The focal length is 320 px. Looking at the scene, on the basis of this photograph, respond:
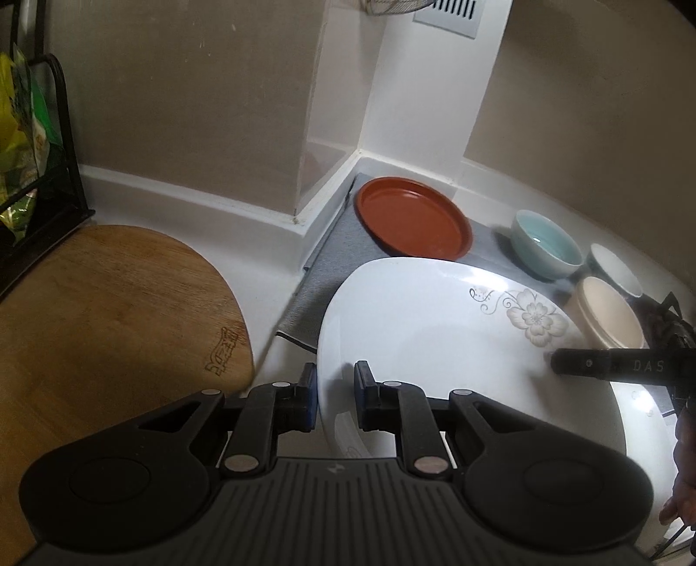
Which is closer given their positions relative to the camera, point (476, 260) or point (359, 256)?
point (359, 256)

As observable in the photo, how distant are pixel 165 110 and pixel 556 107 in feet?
1.962

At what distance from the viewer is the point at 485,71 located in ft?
1.046

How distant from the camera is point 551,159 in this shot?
480mm

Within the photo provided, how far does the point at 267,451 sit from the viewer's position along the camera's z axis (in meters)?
0.065

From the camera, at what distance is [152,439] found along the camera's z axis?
62mm

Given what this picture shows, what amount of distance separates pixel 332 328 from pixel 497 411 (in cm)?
10.8

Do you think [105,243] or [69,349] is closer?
[69,349]

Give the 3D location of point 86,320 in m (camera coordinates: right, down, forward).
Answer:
(-0.210, 0.023, 0.208)

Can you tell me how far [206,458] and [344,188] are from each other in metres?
0.353

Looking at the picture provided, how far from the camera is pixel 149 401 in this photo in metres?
0.180

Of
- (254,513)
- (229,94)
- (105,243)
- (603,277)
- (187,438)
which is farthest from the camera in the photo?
(603,277)

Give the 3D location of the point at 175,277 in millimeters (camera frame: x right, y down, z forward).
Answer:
(-144, -13, 260)

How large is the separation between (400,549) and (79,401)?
0.232 m

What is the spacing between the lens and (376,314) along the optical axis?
8.26 inches

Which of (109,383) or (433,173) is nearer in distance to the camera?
(109,383)

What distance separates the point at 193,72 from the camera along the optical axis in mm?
205

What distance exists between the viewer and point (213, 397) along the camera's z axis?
8.8cm

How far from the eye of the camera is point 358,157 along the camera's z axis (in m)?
0.427

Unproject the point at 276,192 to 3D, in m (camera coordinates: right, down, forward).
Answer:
(-0.055, -0.086, 0.268)

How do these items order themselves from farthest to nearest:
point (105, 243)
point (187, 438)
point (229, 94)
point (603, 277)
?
point (603, 277)
point (105, 243)
point (229, 94)
point (187, 438)

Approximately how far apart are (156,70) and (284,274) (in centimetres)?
23.5

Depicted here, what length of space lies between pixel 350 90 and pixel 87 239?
0.322 m
